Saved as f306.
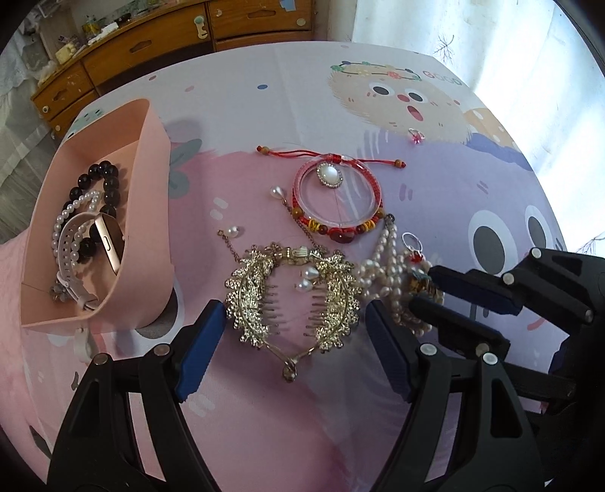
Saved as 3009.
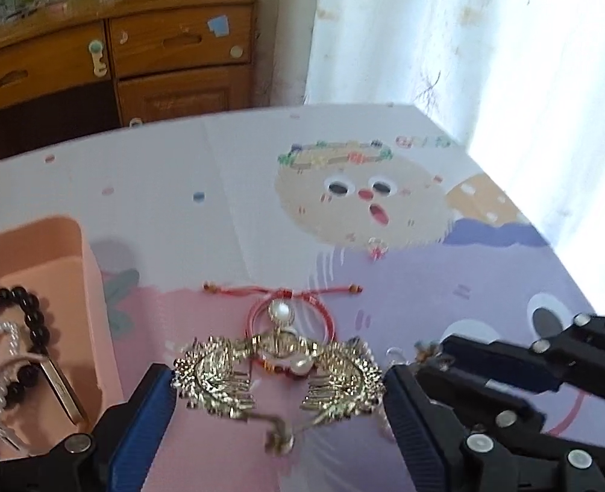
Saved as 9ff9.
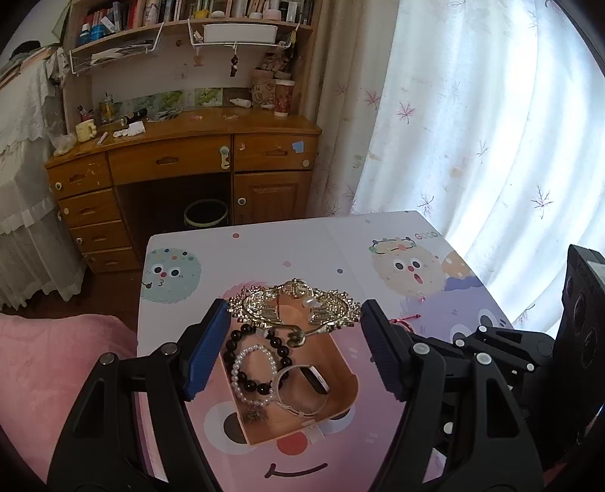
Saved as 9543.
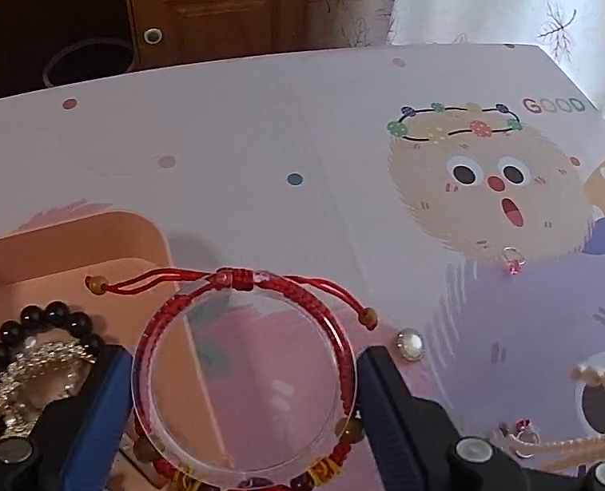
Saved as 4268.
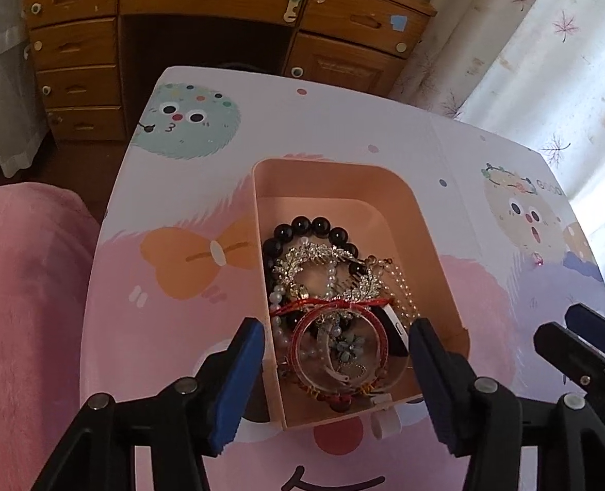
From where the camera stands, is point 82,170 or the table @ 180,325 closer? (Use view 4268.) The table @ 180,325.
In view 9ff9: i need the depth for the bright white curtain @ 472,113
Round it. About 35 cm.
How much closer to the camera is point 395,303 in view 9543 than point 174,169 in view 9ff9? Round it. 47 cm.
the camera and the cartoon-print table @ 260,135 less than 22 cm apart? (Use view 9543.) No.
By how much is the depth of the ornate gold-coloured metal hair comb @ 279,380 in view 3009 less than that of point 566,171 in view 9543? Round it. 15 cm.
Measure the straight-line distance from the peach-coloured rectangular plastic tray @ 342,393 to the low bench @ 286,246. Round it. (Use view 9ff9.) About 27 cm.
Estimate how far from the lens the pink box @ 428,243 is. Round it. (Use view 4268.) About 22 cm.
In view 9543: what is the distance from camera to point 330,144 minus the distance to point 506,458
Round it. About 28 cm.
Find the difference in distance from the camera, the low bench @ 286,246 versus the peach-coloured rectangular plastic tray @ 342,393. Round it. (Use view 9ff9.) About 20 cm.
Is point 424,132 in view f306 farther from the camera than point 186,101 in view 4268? No.
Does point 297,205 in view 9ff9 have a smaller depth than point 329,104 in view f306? No.
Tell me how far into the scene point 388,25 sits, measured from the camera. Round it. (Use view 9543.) About 66 cm.
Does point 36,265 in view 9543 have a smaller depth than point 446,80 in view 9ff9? Yes.
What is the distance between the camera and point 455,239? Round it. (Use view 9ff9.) About 49 cm.
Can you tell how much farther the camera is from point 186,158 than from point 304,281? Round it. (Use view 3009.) About 8 cm.
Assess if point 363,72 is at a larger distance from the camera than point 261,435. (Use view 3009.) Yes.
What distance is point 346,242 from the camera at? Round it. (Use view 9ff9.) About 46 cm.
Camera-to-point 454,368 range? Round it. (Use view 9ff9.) About 6 cm.
